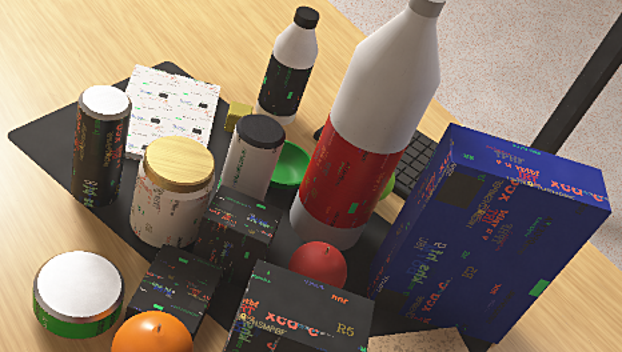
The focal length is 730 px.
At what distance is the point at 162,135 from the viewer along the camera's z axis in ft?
2.90

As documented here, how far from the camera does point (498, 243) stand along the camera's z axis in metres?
0.71

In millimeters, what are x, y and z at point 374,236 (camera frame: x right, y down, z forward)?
(75, 73, 880)

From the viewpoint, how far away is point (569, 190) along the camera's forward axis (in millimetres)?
678

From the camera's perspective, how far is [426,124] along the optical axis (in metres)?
1.08

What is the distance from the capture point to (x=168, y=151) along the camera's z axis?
731 mm

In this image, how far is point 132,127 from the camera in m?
0.88

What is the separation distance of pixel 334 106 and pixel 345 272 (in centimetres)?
17.3

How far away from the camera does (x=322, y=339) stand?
21.36 inches

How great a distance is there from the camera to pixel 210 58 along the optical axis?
1.05 meters

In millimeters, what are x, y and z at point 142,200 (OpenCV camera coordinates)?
(-172, 25, 731)

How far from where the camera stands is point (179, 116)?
917mm

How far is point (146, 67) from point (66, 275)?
385 mm

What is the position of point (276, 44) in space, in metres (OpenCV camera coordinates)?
(-0.043, -0.164, 0.917)
